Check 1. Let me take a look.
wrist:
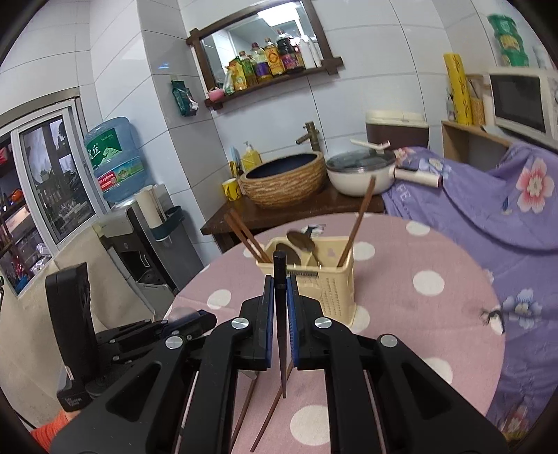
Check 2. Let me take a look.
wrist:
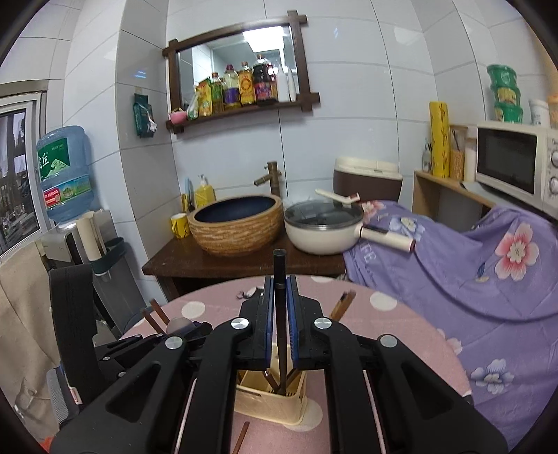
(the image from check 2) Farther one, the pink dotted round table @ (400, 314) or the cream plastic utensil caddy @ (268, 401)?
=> The pink dotted round table.
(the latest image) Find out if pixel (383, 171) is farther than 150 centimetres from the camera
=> No.
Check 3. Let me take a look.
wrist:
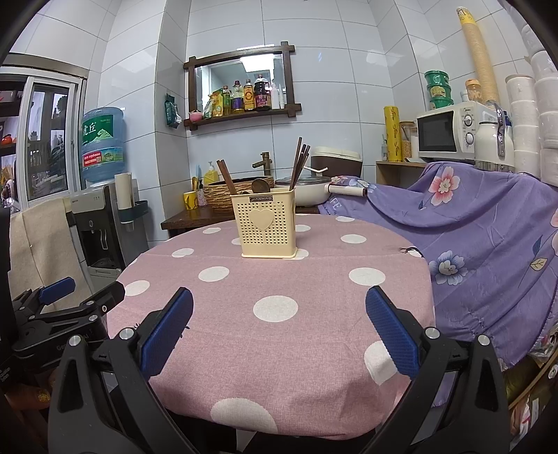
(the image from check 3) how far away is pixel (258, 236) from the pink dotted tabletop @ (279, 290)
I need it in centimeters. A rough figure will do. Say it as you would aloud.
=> Sixteen centimetres.
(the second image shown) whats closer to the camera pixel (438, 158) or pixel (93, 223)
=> Pixel (93, 223).
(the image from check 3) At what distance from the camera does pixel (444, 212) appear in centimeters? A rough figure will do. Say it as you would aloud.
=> Fifty-eight centimetres.
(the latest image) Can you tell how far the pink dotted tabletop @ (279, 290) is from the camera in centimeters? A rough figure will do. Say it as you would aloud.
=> Thirty-seven centimetres.
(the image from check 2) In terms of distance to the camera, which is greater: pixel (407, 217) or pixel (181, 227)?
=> Pixel (181, 227).
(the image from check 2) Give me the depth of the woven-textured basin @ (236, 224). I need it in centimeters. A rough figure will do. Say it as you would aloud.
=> Sixty-eight centimetres.
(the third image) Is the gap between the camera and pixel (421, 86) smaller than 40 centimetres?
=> No.
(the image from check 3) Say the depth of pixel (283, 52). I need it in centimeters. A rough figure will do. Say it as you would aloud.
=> One hundred nine centimetres.
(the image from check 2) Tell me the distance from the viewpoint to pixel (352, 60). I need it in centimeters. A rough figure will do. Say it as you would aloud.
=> Seventy-seven centimetres.
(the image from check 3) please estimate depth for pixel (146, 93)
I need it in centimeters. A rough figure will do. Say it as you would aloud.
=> Eighty-five centimetres.
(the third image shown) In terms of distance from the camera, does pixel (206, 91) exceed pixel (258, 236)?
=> Yes.
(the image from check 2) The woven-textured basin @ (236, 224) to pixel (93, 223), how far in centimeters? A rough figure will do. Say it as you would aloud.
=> Fifty-five centimetres.
